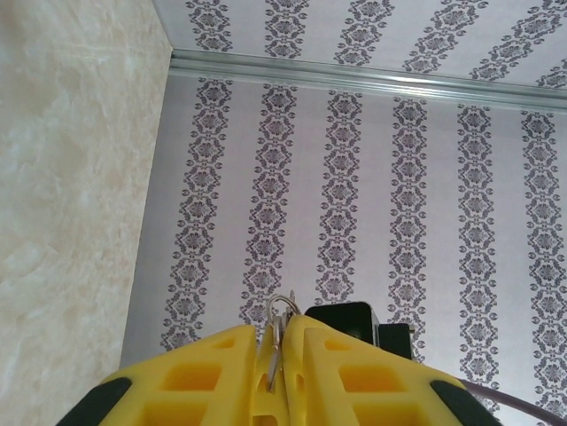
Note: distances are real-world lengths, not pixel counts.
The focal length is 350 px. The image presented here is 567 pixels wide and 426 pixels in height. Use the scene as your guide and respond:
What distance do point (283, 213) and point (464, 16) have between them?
17.28 inches

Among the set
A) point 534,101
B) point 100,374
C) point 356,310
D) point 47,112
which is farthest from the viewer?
point 534,101

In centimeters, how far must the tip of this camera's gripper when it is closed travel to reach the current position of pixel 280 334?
1.3

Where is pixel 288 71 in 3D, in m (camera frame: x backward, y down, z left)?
(-0.702, -0.291, -0.022)

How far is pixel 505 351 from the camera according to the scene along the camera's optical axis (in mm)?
625

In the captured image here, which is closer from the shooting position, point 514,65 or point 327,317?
point 327,317

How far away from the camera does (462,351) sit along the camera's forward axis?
0.62 metres

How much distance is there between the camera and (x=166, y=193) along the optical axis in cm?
65.3

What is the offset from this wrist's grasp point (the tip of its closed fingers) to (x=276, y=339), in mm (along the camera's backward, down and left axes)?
(-11, 3, 1)

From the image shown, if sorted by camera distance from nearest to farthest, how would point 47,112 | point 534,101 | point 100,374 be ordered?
point 47,112
point 100,374
point 534,101

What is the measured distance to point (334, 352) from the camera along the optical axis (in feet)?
0.24

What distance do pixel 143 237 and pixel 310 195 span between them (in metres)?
0.32

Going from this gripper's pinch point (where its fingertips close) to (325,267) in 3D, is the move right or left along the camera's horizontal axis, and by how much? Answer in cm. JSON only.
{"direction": "right", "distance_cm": 8.8}

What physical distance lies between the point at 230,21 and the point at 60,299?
51.4cm

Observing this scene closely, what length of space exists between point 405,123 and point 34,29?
62.5cm

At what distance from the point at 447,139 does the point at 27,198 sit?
704 mm

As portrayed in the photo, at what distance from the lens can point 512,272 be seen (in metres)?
0.65

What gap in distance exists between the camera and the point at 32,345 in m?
0.32

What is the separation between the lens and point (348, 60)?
0.68m

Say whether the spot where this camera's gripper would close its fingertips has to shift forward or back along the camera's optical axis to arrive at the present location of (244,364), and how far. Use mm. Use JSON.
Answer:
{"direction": "back", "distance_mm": 24}

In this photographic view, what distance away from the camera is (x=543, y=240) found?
0.67 metres

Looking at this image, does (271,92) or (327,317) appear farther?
(271,92)

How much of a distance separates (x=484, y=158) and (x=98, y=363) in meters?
0.76

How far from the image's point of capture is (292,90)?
0.71 metres

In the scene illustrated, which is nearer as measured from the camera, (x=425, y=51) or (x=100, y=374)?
(x=100, y=374)

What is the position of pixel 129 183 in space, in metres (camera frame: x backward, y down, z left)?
(-0.503, -0.047, 0.214)

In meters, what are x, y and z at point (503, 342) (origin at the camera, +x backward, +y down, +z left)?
(-0.628, 0.230, -0.412)
